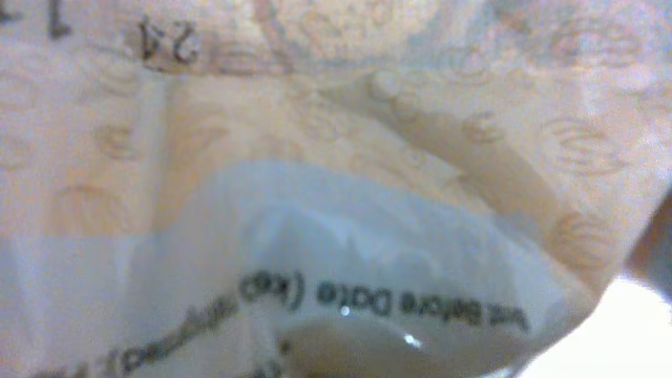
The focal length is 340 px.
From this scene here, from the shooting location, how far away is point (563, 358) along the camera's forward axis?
0.25m

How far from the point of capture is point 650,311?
223 millimetres

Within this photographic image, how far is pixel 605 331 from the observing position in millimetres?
234

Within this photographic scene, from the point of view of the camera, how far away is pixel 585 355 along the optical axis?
0.800 ft

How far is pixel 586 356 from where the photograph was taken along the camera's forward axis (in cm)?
24.4

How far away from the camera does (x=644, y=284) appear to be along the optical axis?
0.713ft

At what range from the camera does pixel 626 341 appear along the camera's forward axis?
0.768 ft
